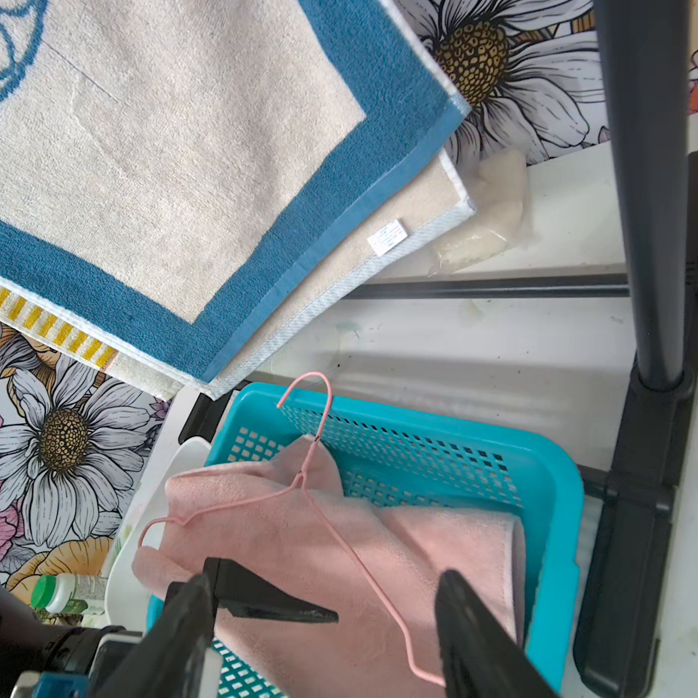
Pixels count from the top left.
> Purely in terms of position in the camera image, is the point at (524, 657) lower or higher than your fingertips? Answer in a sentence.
The point at (524, 657) is lower in the camera image.
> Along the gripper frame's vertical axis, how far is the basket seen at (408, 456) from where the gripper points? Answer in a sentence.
The up/down offset of the basket seen at (408, 456) from the tool axis, in the tool frame, is 141 millimetres down.
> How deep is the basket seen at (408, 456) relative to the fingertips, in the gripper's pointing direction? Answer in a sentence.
The axial distance from the jaws to the basket seen at (408, 456) is 221 millimetres.
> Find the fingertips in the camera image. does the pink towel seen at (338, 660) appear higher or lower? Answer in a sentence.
The pink towel seen at (338, 660) is lower in the camera image.
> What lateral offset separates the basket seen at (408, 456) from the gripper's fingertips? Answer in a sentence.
In the left-right direction, the basket seen at (408, 456) is displaced from the claw by 75 millimetres right.
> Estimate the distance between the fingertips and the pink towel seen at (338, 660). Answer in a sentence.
From the fingertips, the distance to the pink towel seen at (338, 660) comes to 254 millimetres.
